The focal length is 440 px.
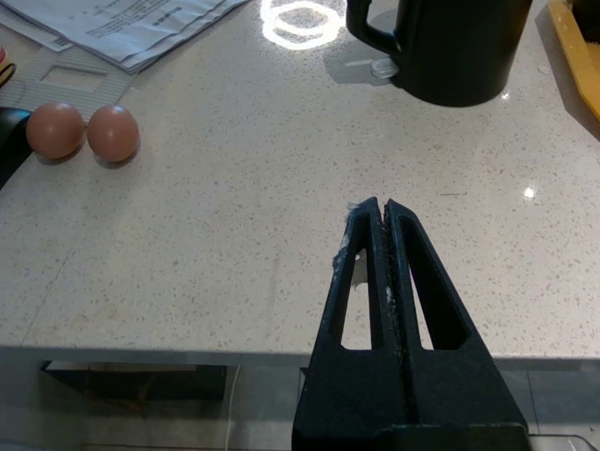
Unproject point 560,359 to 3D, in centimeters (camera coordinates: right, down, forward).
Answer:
(20.1, 10.3, 31.1)

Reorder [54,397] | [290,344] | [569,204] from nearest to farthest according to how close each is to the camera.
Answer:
[290,344]
[569,204]
[54,397]

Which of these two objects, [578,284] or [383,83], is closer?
[578,284]

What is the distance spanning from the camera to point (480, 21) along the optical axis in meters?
0.386

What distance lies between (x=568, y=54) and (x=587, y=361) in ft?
1.129

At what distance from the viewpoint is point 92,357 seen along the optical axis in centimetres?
36.1

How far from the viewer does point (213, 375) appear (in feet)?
3.541

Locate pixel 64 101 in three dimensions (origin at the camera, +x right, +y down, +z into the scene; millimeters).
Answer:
(-259, -137, 501)

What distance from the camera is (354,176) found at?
0.421 m

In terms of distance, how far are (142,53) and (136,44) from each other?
0.025 metres

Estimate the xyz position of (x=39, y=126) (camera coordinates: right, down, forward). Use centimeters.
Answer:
(-24.7, -9.5, 43.4)

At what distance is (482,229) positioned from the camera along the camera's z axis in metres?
0.375

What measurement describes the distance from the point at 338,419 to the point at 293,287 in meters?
0.289

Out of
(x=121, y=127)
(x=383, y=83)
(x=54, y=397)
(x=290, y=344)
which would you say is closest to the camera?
(x=290, y=344)

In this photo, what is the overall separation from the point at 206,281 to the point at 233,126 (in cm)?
18.3

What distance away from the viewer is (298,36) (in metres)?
0.553

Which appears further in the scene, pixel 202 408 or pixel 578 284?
pixel 202 408

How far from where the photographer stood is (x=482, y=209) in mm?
387

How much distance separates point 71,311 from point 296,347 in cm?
18.8

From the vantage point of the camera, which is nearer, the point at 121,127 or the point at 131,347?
the point at 131,347

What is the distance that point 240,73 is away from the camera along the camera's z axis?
0.519m

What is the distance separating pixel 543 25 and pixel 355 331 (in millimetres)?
489

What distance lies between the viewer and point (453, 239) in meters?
0.371
